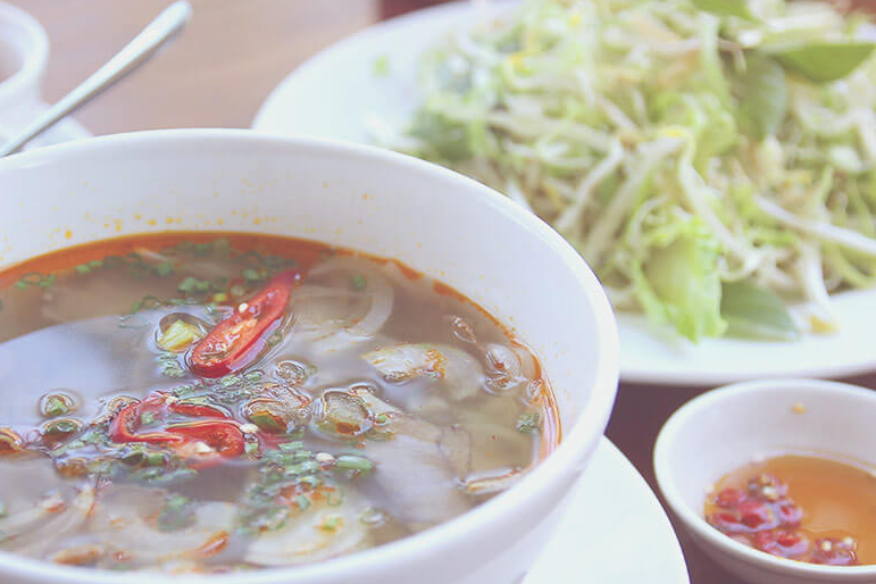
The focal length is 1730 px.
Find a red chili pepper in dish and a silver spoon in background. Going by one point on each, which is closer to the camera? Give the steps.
Red chili pepper in dish: at (181, 435), depth: about 38.2 cm
Silver spoon in background: at (106, 75), depth: about 50.4 cm
Comparison: 38.2 < 50.4
Answer: red chili pepper in dish
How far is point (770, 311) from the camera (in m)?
0.531
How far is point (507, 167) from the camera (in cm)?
64.3
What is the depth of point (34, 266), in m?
0.422
